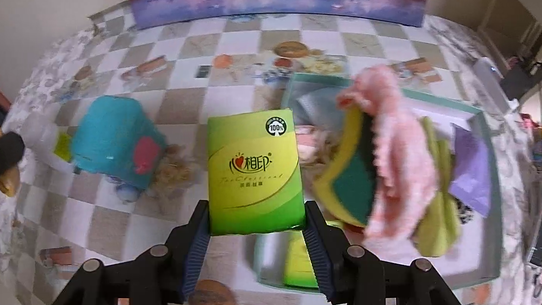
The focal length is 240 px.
Prompt: For an observer opposite the camera and looking at it, does the green tissue pack appear to the left of the yellow-green sponge?
(a) yes
(b) no
Response: b

Prompt: A time-of-flight sensor at the camera times light round trips. Which gives the longer round trip: the green tissue pack or the yellow-green sponge?
(a) the green tissue pack
(b) the yellow-green sponge
Response: b

Prompt: With one ping from a sonar on the camera, would it pick up the echo off the teal soft toy after the one off the green tissue pack?
(a) no
(b) yes
Response: b

Prompt: Moving from the yellow-green sponge to the teal soft toy, does the horizontal pixel coordinate increase?
(a) no
(b) yes
Response: a

Prompt: Which way should the camera pan to bring the teal soft toy to the centre of the view, left or right?
(a) right
(b) left
Response: b

Prompt: Say someone nudges the yellow-green cloth at (439,215) straight toward the middle of the picture. Would it slide right or left?
(a) right
(b) left
Response: b

